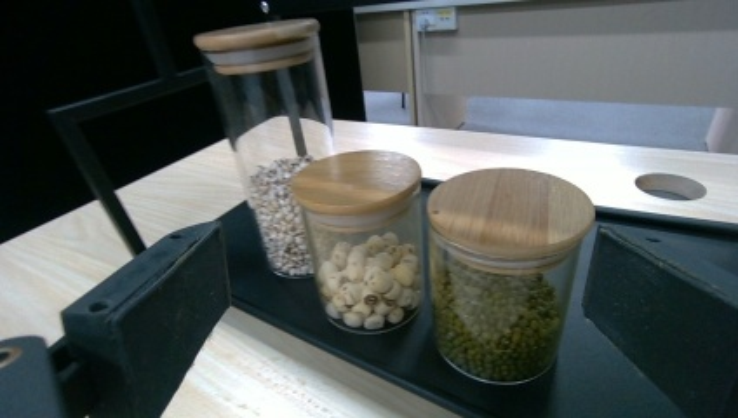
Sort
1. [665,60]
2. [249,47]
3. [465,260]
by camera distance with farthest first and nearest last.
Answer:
1. [665,60]
2. [249,47]
3. [465,260]

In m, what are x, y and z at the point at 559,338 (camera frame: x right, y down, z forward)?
(0.100, 0.068, 0.198)

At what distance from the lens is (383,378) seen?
21.0 centimetres

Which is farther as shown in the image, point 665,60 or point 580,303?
point 665,60

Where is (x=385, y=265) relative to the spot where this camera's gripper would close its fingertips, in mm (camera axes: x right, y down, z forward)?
(1, 25, 101)

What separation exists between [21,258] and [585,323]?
509 millimetres

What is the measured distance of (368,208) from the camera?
197 millimetres

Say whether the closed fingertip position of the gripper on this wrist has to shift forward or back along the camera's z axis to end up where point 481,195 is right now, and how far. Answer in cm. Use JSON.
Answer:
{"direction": "forward", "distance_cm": 8.2}

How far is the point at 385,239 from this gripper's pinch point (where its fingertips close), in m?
0.094

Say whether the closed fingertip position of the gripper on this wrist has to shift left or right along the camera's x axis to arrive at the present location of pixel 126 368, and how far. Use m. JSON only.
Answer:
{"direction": "left", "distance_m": 0.047}

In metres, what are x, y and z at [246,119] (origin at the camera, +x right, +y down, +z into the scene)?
(-0.075, -0.055, 0.232)

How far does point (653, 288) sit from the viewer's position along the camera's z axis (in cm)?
7.3

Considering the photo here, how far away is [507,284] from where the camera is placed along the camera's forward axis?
167 mm

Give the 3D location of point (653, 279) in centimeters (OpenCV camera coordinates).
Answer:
(5.5, 1.4, 7.2)

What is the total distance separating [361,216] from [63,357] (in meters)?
0.149

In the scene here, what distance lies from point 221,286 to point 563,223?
0.145 metres

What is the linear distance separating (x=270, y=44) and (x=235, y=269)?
7.15 inches

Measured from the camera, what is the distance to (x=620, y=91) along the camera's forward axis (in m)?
1.554

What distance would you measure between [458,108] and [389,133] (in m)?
2.035

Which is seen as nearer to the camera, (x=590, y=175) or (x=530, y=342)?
(x=530, y=342)

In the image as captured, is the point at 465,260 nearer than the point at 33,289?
Yes

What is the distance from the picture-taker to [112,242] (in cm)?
38.8

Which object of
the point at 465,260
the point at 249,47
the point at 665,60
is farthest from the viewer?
the point at 665,60

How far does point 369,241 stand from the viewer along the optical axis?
207 millimetres

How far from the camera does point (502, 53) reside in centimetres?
173.8

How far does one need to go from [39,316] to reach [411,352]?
0.991 ft

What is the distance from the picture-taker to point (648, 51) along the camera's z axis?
4.725 ft
